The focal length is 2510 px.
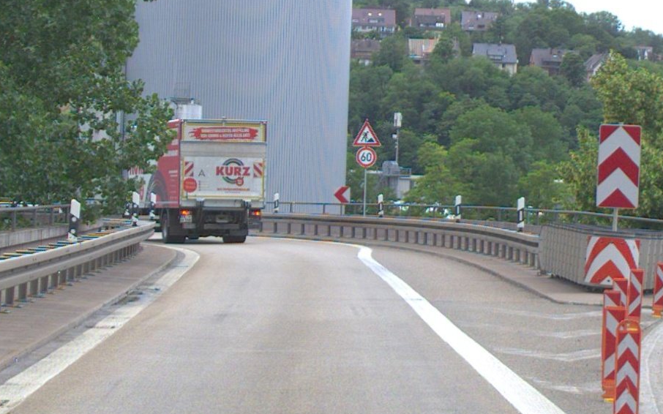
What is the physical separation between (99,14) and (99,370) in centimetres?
2566

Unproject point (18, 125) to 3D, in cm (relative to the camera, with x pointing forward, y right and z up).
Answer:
(4366, -545, 141)

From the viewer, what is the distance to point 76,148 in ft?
154

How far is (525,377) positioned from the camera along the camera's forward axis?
20850mm

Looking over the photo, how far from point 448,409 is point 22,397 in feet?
9.97

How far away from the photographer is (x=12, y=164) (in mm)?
43413

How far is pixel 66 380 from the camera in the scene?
63.8ft

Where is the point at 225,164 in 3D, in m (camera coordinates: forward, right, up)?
(70.71, -3.00, 1.19)

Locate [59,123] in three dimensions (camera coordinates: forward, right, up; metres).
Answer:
(43.62, -4.73, 1.45)

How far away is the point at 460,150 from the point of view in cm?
7403

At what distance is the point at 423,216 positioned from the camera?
7322cm

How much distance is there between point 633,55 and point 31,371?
45.3 meters

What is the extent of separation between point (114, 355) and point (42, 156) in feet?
71.1

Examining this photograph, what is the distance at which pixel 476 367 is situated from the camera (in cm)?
2186

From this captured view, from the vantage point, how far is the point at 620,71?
64.2m

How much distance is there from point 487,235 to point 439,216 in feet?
49.0

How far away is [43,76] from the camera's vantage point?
161ft
